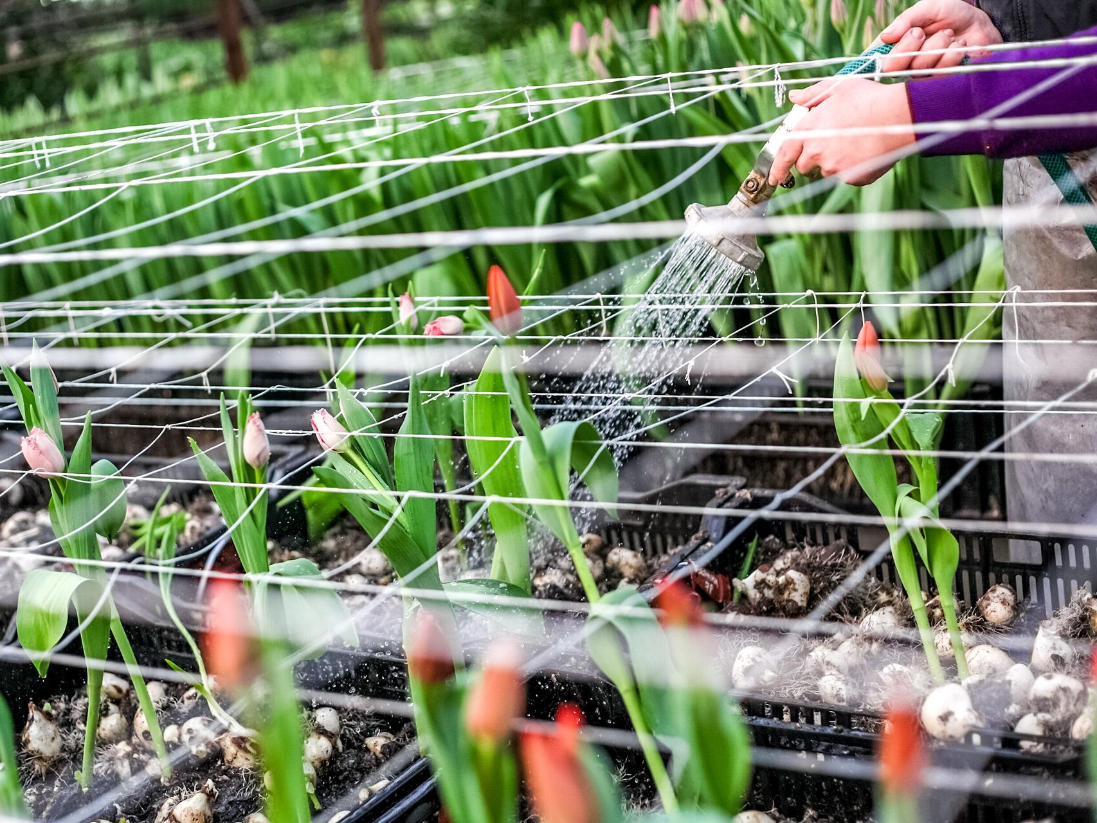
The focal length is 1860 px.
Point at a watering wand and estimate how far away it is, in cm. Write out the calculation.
Pixel: (760, 182)
Edge pixels: (711, 244), (876, 42)
Span in pixels = sqrt((876 - 711)^2 + (244 - 42)^2) = 261 px
Actual span ≈ 19.3 cm
Distance from the camera = focal length * actual span / span in pixels = 1860 * 19.3 / 261 = 137.5 cm
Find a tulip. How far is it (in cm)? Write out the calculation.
Pixel: (228, 636)
Edge pixels: (224, 578), (232, 687)
Span in pixels = sqrt((232 - 224)^2 + (687 - 578)^2) = 109 px
Actual span ≈ 5.7 cm
Distance from the camera = focal length * actual span / span in pixels = 1860 * 5.7 / 109 = 97.3 cm
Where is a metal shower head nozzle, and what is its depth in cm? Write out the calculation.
Pixel: (719, 238)
Edge pixels: (691, 205), (761, 263)
Span in pixels = sqrt((761 - 691)^2 + (263 - 205)^2) = 91 px
Actual span ≈ 6.7 cm
Distance from the camera = focal length * actual span / span in pixels = 1860 * 6.7 / 91 = 136.9 cm
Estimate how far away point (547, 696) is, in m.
1.376
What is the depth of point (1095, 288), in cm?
153.2
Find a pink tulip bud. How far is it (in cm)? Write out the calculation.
Pixel: (497, 694)
Edge pixels: (486, 741), (510, 640)
Span in pixels = sqrt((510 - 486)^2 + (741 - 640)^2) = 104 px
Actual span ≈ 5.1 cm
Distance from the camera = focal length * actual span / span in pixels = 1860 * 5.1 / 104 = 91.2 cm
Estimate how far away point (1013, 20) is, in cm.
147.2
